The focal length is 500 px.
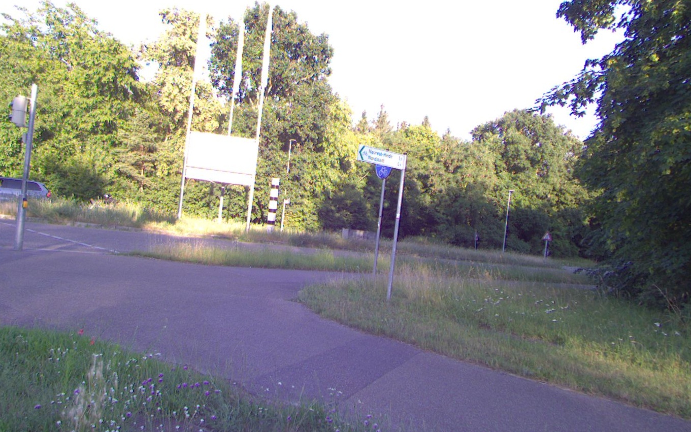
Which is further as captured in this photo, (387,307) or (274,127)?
(274,127)

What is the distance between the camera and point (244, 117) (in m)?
45.4

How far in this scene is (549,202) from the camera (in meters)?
73.0

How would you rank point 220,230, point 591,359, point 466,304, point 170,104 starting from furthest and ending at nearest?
point 170,104
point 220,230
point 466,304
point 591,359

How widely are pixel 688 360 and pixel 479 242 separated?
66.3 m

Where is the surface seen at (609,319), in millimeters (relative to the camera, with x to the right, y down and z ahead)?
(4713, 1790, 9287)

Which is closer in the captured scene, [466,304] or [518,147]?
[466,304]

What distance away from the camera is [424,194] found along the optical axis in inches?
2681

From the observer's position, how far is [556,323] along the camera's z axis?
8.26 metres

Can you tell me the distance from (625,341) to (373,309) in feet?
12.7

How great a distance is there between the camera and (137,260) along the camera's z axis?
11.5m

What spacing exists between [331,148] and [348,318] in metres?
48.3

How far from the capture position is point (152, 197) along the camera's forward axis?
42.7m

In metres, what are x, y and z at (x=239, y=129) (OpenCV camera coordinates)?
(-9.69, -7.56, 45.36)

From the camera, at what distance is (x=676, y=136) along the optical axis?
8.45 meters

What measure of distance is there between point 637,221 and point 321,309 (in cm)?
677

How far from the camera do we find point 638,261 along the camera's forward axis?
11.7m

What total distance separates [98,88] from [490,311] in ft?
158

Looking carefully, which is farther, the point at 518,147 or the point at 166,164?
the point at 518,147

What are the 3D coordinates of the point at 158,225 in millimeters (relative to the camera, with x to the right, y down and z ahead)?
(-8089, 380, 21133)

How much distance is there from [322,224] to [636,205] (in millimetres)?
42498

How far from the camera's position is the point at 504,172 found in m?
73.7

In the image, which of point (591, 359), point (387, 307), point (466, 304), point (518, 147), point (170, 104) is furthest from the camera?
point (518, 147)
